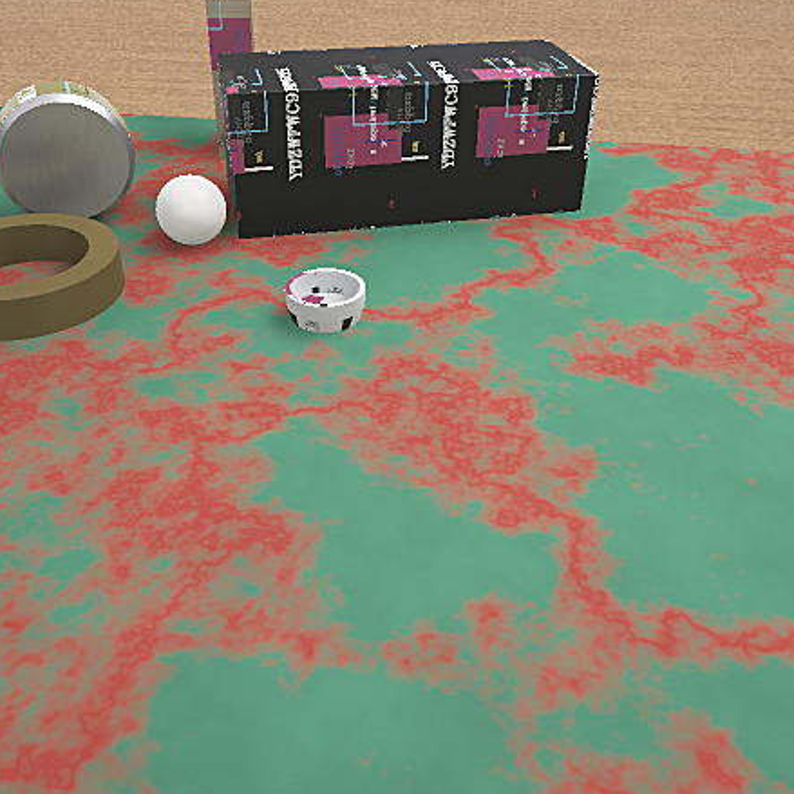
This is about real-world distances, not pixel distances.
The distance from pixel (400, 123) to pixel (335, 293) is 4.9 inches.
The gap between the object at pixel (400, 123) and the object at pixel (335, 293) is 3.3 inches.
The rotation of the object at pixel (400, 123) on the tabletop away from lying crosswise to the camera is 13°.
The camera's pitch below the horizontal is 36°.
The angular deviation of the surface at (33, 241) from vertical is 0°.
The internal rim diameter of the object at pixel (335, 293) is 1.5 inches.
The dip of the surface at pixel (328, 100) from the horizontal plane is 90°.
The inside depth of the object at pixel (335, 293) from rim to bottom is 0.5 inches.
